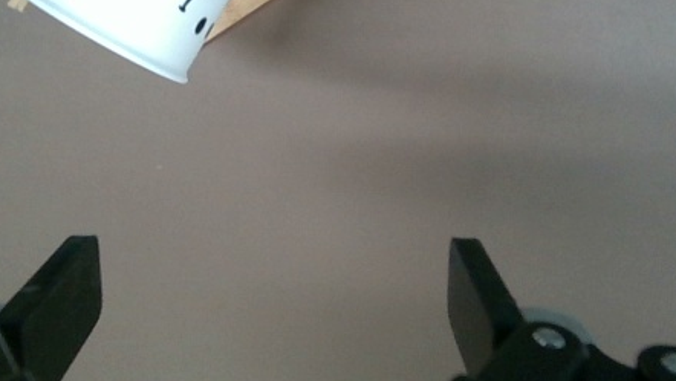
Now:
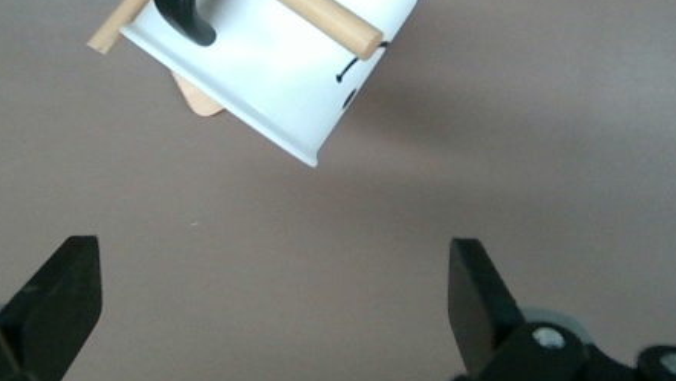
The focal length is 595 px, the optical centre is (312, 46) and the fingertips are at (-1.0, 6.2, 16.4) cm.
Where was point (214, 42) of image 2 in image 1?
out of view
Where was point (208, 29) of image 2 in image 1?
out of view
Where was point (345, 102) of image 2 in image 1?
[197, 29]
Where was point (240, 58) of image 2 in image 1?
out of view
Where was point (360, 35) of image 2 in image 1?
out of view
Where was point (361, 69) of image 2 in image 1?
[206, 2]
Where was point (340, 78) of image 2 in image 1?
[183, 8]
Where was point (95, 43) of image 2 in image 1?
[13, 3]
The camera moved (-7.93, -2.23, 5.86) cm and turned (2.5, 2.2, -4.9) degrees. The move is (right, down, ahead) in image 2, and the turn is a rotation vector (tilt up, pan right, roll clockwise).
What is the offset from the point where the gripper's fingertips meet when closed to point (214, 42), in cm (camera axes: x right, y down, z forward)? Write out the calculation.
Match in image 1: out of view, so can't triangulate
Depth by eye ~ 20.0 cm
Right of the camera = (x - centre x) * depth / focal length = (214 - 312) * 20.0 / 595 = -3.3 cm
Down from the camera = (y - centre y) * depth / focal length = (42 - 46) * 20.0 / 595 = -0.1 cm
Offset = (right, down, depth) - fingertips = (-3.3, -0.1, 20.0) - (-1.0, 6.2, 16.4) = (-2.3, -6.3, 3.6) cm
Between the fingers? no
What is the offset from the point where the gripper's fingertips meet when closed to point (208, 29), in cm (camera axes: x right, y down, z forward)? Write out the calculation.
Match in image 1: out of view, so can't triangulate
Depth by eye ~ 19.6 cm
Right of the camera = (x - centre x) * depth / focal length = (208 - 312) * 19.6 / 595 = -3.4 cm
Down from the camera = (y - centre y) * depth / focal length = (29 - 46) * 19.6 / 595 = -0.6 cm
Offset = (right, down, depth) - fingertips = (-3.4, -0.6, 19.6) - (-1.0, 6.2, 16.4) = (-2.4, -6.8, 3.2) cm
Between the fingers? no
